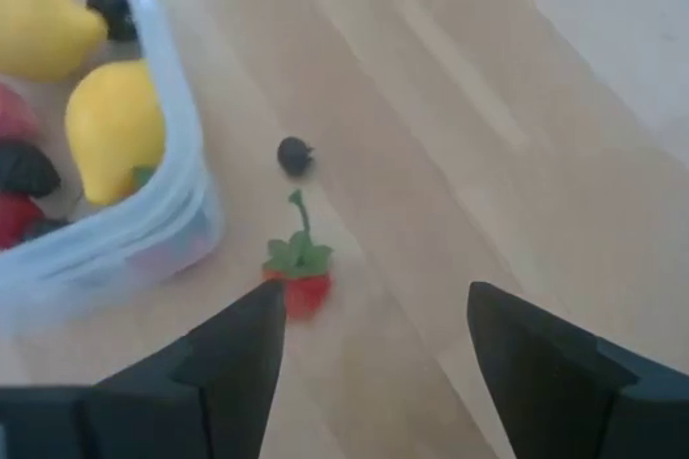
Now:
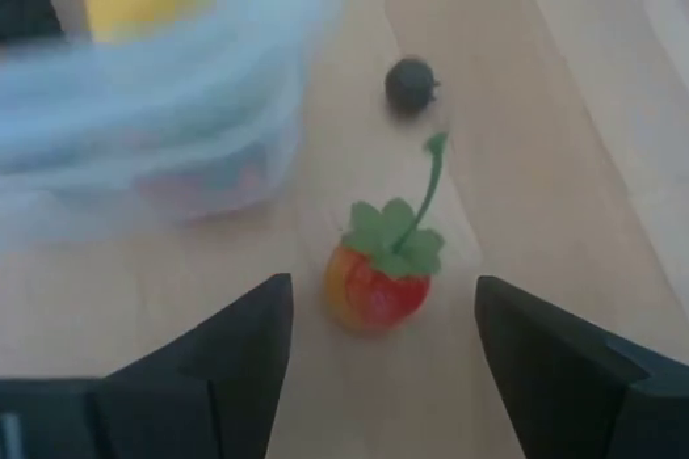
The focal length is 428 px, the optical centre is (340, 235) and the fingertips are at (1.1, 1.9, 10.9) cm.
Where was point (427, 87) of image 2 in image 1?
[304, 153]
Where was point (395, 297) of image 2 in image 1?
[305, 293]
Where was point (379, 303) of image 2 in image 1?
[297, 299]
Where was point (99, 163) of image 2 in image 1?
[97, 254]
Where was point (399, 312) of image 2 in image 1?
[314, 302]
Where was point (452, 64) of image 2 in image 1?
[321, 131]
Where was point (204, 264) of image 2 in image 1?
[178, 305]
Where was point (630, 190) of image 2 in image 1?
[453, 185]
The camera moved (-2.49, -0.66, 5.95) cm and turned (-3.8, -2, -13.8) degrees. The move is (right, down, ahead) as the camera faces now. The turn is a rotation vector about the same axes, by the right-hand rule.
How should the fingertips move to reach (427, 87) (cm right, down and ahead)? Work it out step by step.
Same point in image 1: (304, 153)
Lens distortion: small
Corrected for the turn = (304, 153) rotated by (3.8, 2, 13.8) degrees = (343, 119)
Shift in x = 343 − 427 = -84 px
Pixels from centre = 343 − 340 = 3 px
Depth = (focal length × move right − pixels from centre × move ahead) ÷ shift = (428 × (-2.49) − 3 × 5.95) ÷ (-84) = (-1065.72 − 17.85) ÷ (-84) = -1083.57 ÷ (-84) = 12.9 cm
Right of the camera = (x − centre x) × depth ÷ focal length = (427 − 340) × 12.9 ÷ 428 = 2.6 cm
Down from the camera = (y − centre y) × depth ÷ focal length = (87 − 235) × 12.9 ÷ 428 = -4.5 cm
From the fingertips = (right, down, depth) − fingertips = (2.6, -4.5, 12.9) − (1.1, 1.9, 10.9) = (1.5, -6.4, 2.0) cm
Between the fingers? no
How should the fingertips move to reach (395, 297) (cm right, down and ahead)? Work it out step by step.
Same point in image 1: (305, 293)
Lens distortion: small
Corrected for the turn = (305, 293) rotated by (3.8, 2, 13.8) degrees = (311, 256)
Shift in x = 311 − 395 = -84 px
Pixels from centre = 311 − 340 = -29 px
Depth = (focal length × move right − pixels from centre × move ahead) ÷ shift = (428 × (-2.49) − (-29) × 5.95) ÷ (-84) = (-1065.72 − (-172.55)) ÷ (-84) = -893.17 ÷ (-84) = 10.6 cm
Right of the camera = (x − centre x) × depth ÷ focal length = (395 − 340) × 10.6 ÷ 428 = 1.4 cm
Down from the camera = (y − centre y) × depth ÷ focal length = (297 − 235) × 10.6 ÷ 428 = 1.5 cm
From the fingertips = (right, down, depth) − fingertips = (1.4, 1.5, 10.6) − (1.1, 1.9, 10.9) = (0.3, -0.4, -0.3) cm
Between the fingers? yes
